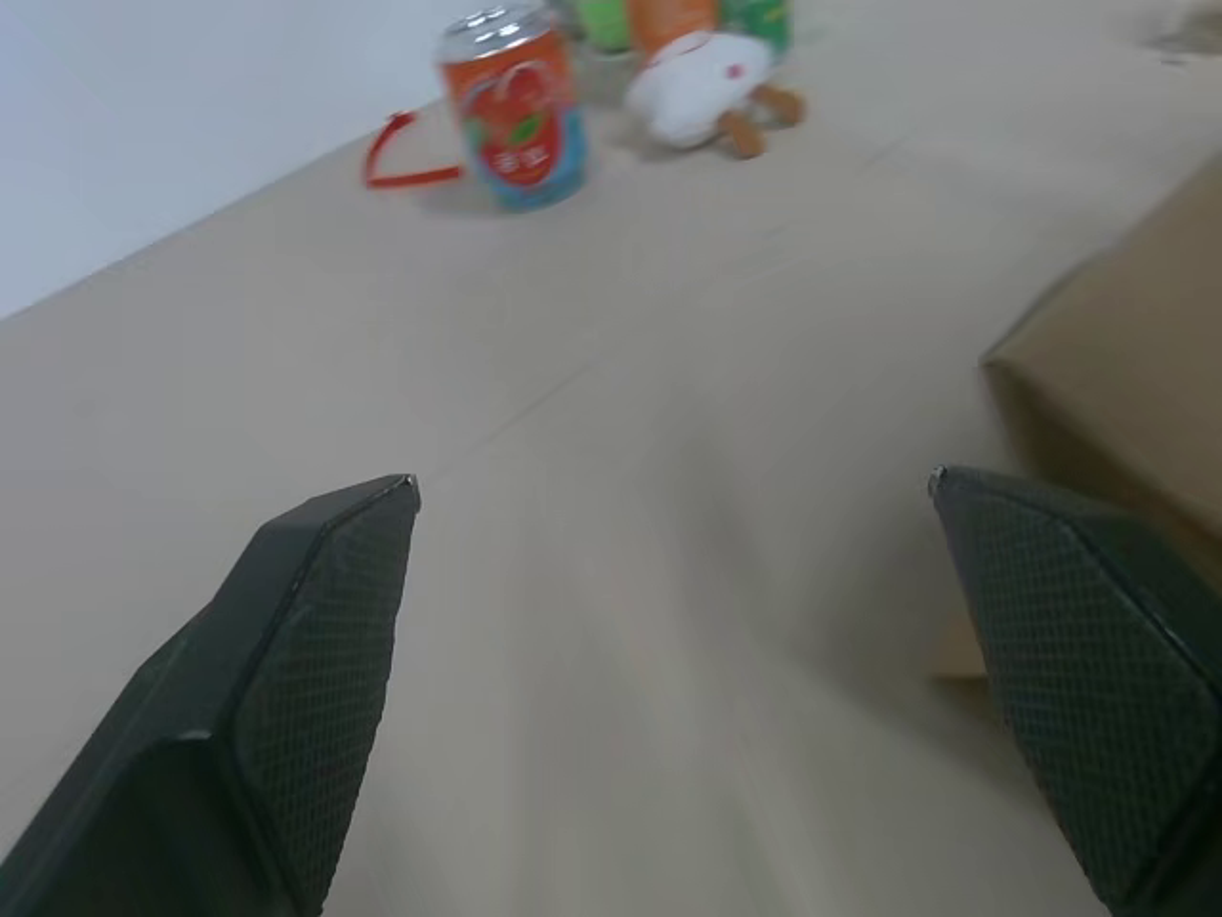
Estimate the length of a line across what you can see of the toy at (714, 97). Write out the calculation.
Physical size ≈ 7.1 cm
Edges: (661, 141), (770, 53)
Size in pixels = √((770 − 661)² + (141 − 53)²) = 140 px
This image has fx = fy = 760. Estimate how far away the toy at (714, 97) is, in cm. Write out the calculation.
Depth = focal length × physical size ÷ size in pixels = 760 × 7.1 ÷ 140 = 38.5 cm
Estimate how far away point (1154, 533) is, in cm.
7.1
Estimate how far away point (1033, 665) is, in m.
0.079
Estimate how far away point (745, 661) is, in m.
0.183
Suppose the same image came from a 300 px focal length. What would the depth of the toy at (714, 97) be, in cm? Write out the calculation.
Depth = focal length × physical size ÷ size in pixels = 300 × 7.1 ÷ 140 = 15.2 cm
